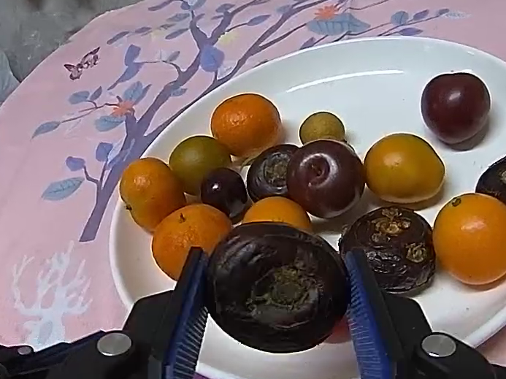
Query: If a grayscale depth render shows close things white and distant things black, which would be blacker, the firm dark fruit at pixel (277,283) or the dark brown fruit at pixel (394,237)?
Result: The dark brown fruit
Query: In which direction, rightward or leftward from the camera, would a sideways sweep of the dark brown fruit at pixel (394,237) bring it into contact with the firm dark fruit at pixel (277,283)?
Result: Leftward
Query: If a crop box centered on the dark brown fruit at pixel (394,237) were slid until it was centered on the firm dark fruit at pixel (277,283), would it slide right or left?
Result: Left
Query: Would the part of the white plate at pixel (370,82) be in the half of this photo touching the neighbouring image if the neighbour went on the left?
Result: No
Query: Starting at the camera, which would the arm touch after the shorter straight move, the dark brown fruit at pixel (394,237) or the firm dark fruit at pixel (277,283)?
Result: The firm dark fruit
